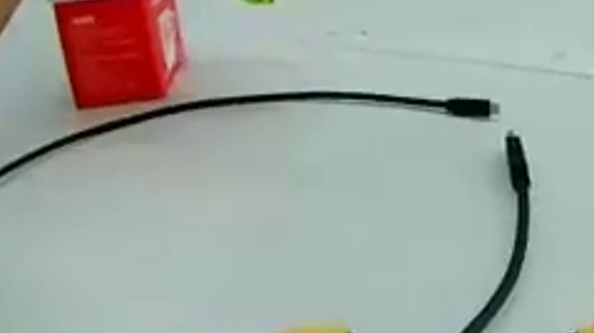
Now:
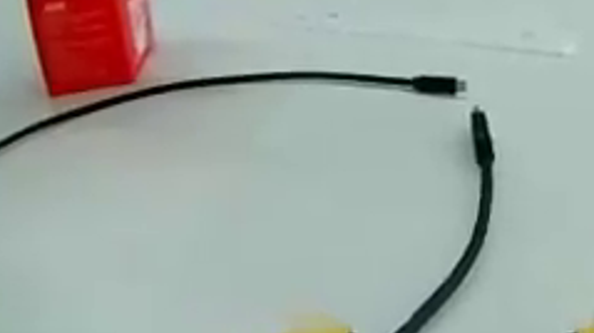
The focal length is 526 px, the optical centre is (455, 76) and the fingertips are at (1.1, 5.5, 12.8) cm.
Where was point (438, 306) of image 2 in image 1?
out of view
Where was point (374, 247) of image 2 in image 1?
[407, 274]
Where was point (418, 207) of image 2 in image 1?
[451, 232]
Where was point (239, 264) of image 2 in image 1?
[269, 287]
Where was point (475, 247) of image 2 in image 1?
[512, 275]
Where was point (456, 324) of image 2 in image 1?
out of view
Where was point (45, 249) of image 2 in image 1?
[69, 264]
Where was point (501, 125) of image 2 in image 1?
[534, 148]
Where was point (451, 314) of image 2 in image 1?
out of view
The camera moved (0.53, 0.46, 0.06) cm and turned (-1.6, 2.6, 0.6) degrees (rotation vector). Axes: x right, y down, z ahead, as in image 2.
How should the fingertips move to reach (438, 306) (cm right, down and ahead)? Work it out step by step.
In image 1: out of view, so can't triangulate
Estimated depth ≈ 17.4 cm
Right of the camera ≈ -0.6 cm
Down from the camera ≈ 8.2 cm
From the fingertips = (right, down, depth) − fingertips = (-0.6, 8.2, 17.4) − (1.1, 5.5, 12.8) = (-1.7, 2.7, 4.6) cm
Between the fingers? no
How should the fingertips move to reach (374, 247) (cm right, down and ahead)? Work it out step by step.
In image 1: (407, 274)
Lens distortion: too large to triangulate
Estimated depth ≈ 21.4 cm
Right of the camera ≈ -3.5 cm
Down from the camera ≈ 7.3 cm
From the fingertips = (right, down, depth) − fingertips = (-3.5, 7.3, 21.4) − (1.1, 5.5, 12.8) = (-4.6, 1.8, 8.6) cm
Between the fingers? no
